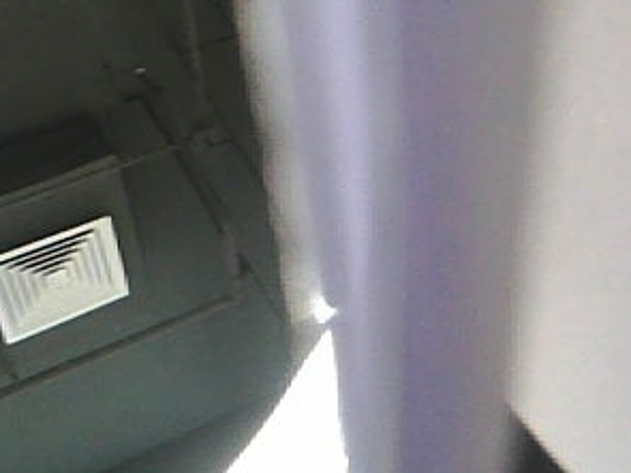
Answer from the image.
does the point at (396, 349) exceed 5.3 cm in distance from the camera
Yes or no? Yes.
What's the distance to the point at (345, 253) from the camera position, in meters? 0.180 m.
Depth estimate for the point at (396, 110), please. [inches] 4.2 in.
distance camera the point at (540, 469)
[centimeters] 8.6 cm.
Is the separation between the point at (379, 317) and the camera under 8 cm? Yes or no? No.
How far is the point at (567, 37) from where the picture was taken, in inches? 9.7 in.
